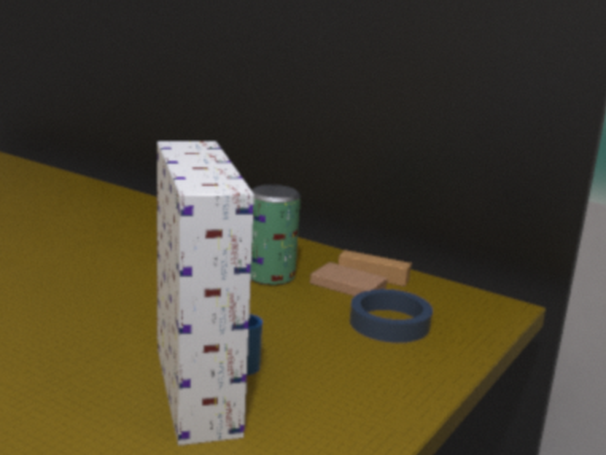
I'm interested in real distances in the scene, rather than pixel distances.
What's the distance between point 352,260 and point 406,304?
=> 0.13 m
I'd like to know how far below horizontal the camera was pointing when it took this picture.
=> 19 degrees
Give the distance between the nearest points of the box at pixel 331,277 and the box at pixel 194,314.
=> 0.22 m
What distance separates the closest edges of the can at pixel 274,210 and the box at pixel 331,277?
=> 0.02 m
